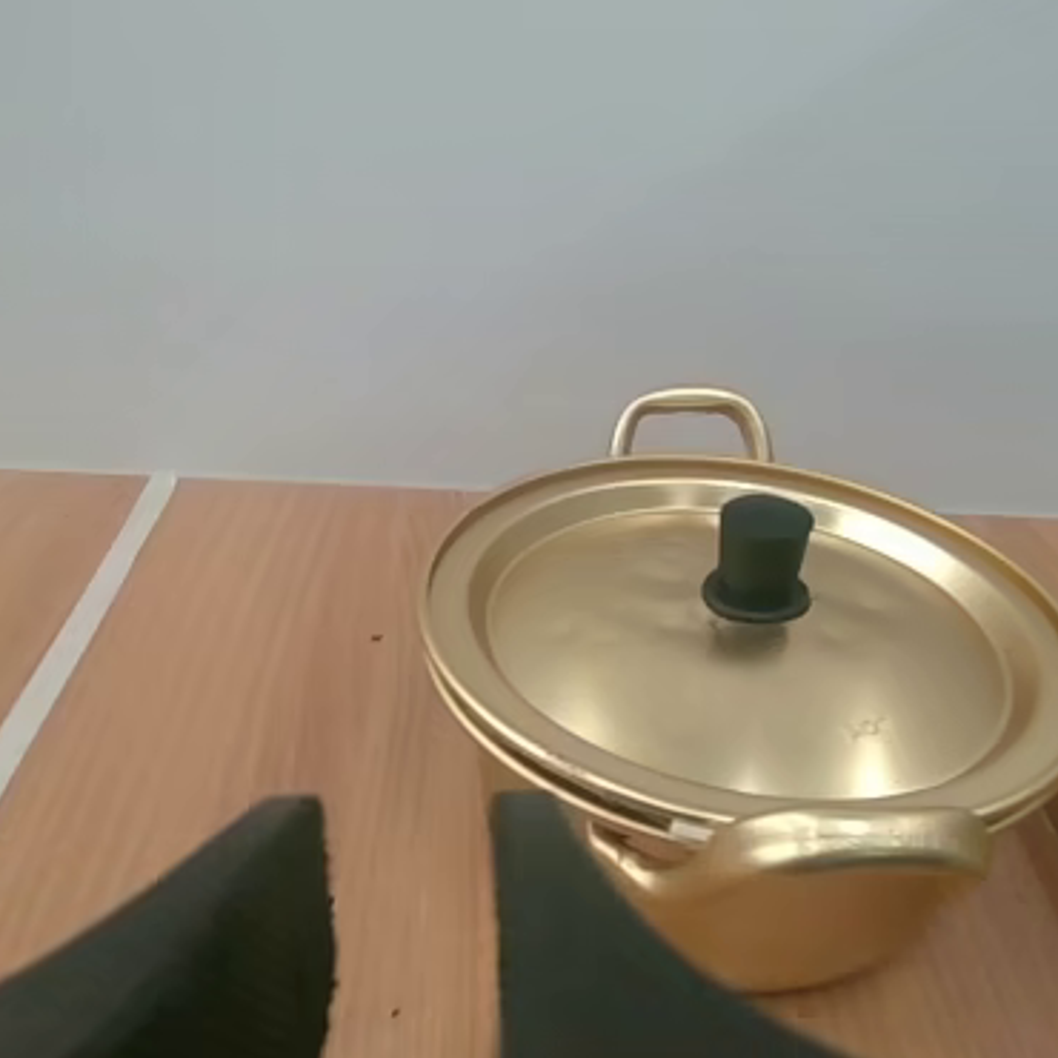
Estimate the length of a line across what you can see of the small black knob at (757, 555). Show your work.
Actual size ≈ 3.1 cm
Endpoints: (755, 622), (760, 496)
Size in pixels = √((760 − 755)² + (622 − 496)²) = 126 px
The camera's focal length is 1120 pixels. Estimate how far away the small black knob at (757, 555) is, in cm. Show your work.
Distance from the camera = focal length × actual size ÷ size in pixels = 1120 × 3.1 ÷ 126 = 27.6 cm
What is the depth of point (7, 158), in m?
0.414
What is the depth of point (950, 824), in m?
0.215
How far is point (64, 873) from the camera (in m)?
0.295
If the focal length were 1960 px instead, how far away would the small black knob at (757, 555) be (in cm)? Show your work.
Distance from the camera = focal length × actual size ÷ size in pixels = 1960 × 3.1 ÷ 126 = 48.2 cm
